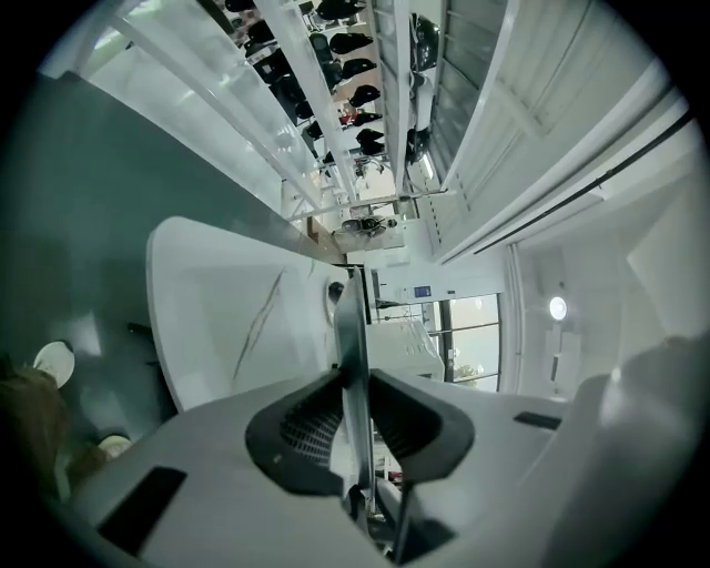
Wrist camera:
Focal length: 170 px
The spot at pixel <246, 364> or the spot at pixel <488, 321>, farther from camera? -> The spot at pixel <488, 321>.
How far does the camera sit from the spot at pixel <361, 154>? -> 1.53 m.
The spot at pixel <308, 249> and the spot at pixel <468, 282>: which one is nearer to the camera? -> The spot at pixel <308, 249>.
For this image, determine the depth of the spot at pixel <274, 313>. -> 0.22 m.
